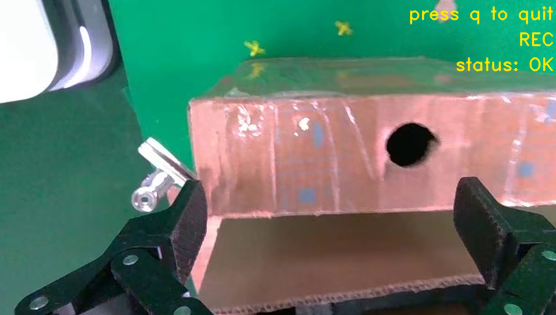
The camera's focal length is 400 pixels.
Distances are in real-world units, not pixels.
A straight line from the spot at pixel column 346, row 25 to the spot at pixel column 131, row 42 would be 200 millimeters long.
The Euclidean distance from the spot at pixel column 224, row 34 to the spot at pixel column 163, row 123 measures 107 millimeters.
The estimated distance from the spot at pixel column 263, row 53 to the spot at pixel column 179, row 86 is 88 millimeters.
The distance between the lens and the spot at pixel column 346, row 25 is 361 millimeters.
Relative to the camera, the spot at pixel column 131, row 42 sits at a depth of 380 millimeters.
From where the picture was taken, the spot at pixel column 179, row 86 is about 391 millimeters away.
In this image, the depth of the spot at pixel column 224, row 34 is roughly 373 millimeters.
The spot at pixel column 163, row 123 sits 403 millimeters from the camera.
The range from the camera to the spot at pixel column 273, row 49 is 374 millimeters.
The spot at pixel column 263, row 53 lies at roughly 375 millimeters from the camera.
